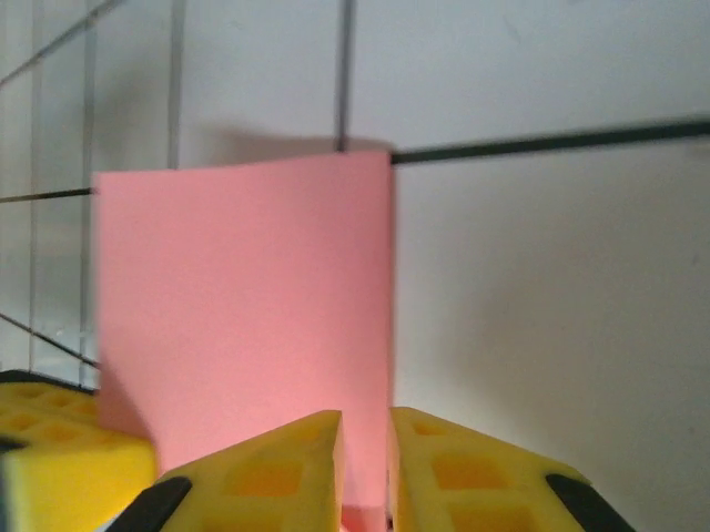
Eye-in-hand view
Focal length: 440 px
How far is the pink paper at (245, 276) in front of your fingers, counting only the direction they point, in inches?
Answer:
Around 2.0 inches forward.
How big is the sideways gap from the hand to the pink paper at (245, 276), and which way, in inches?
Answer:
Estimate: 1.4 inches to the left.
vertical gripper-frame offset to the pink paper at (245, 276), in inches?
Answer:
Jog 0.5 inches up.
